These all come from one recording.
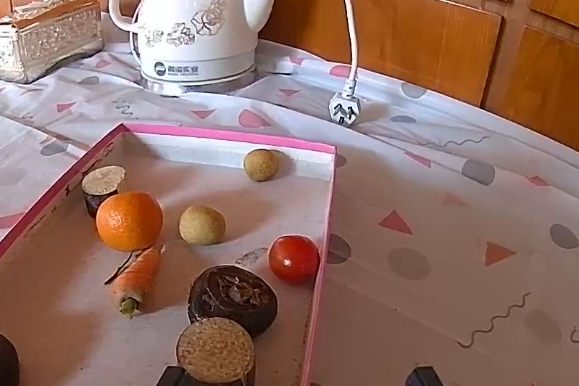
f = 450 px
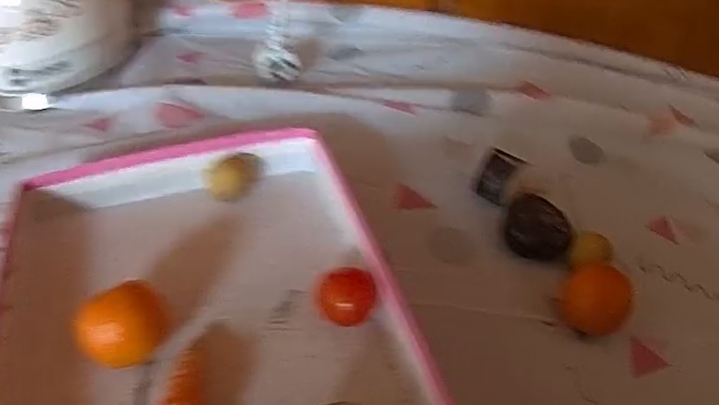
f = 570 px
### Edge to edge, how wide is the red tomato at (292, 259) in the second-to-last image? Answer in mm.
30

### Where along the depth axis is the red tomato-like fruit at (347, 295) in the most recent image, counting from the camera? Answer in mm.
257

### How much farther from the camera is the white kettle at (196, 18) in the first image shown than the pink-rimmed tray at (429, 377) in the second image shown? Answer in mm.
211

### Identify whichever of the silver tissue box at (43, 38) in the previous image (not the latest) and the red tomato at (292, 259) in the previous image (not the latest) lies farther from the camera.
silver tissue box

